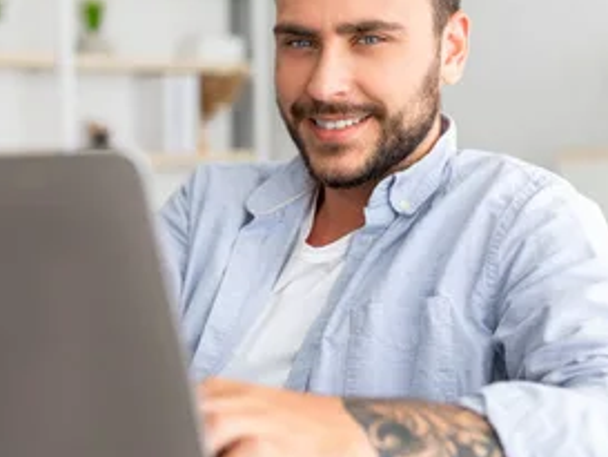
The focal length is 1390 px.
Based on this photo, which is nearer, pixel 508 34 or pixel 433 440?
pixel 433 440

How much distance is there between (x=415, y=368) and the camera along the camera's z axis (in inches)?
57.5

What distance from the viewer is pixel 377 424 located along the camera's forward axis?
3.55 feet

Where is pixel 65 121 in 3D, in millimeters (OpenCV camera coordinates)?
(-1012, -454, 5898)

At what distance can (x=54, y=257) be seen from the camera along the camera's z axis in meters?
0.86

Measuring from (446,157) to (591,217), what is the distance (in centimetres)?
29

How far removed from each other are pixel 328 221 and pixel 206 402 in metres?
0.79

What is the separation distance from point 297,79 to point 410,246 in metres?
0.26

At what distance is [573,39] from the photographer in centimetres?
548

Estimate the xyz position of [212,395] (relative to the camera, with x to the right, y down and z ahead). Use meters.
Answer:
(-0.07, 0.12, 1.02)

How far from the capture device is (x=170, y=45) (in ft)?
21.6

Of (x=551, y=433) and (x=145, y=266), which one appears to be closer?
(x=145, y=266)

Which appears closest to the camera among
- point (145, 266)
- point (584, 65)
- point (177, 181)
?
point (145, 266)

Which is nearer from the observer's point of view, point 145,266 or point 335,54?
point 145,266

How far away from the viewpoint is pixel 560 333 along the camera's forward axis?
1.24 m

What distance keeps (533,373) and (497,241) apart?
0.22 metres

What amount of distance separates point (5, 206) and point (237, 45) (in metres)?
5.73

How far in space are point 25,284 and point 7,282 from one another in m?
0.01

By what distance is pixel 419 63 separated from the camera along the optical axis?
165cm

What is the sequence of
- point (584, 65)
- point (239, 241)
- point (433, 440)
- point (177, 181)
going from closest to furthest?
point (433, 440) → point (239, 241) → point (584, 65) → point (177, 181)

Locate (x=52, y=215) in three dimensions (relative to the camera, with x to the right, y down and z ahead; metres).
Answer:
(-0.15, -0.01, 0.86)

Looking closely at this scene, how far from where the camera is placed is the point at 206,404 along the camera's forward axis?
1.00 m

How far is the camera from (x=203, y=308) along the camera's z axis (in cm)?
174
